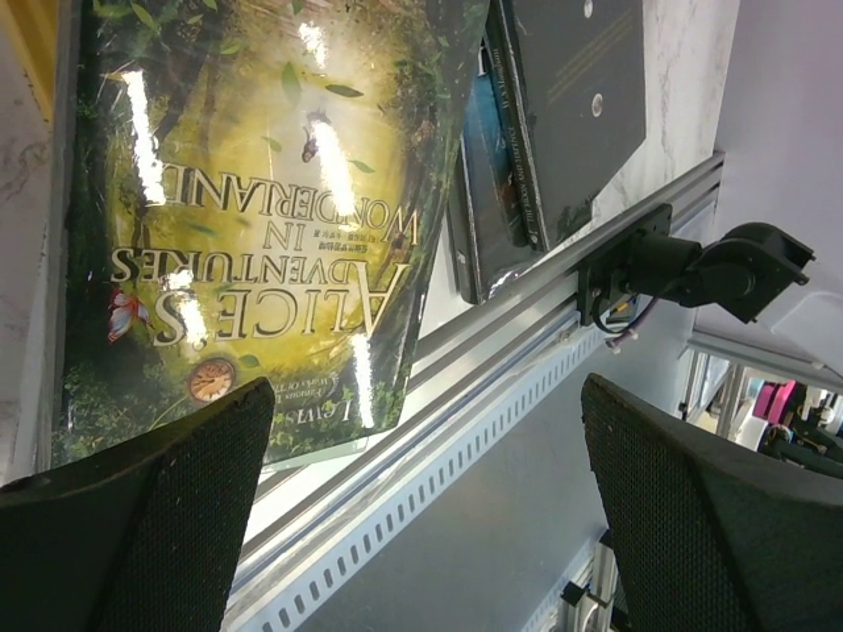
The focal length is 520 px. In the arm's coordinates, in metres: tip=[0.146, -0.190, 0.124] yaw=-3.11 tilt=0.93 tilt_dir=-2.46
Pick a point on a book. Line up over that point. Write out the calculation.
Book: pixel (261, 145)
Where the gripper would land: (290, 323)
Offset right in the image ≈ -0.006 m
Offset up in the image ≈ 0.064 m
Image right, in the arm's axes = (cos(yaw), sin(yaw)) = (cos(-3.11), sin(-3.11)) = (-1.000, -0.032)
Image up, in the arm's axes = (-sin(yaw), cos(yaw)) = (0.032, -1.000)
Move = offset right × image right + offset up × image up = -0.006 × (-1.000, -0.032) + 0.064 × (0.032, -1.000) = (0.008, -0.064) m
Goal = tip + move = (0.146, -0.190) + (0.008, -0.064) = (0.154, -0.254) m
Length of the move = √(0.008² + (-0.064)²) = 0.064 m
Lined up before moving (within 0.02 m)? 0.064 ≥ 0.02, so no
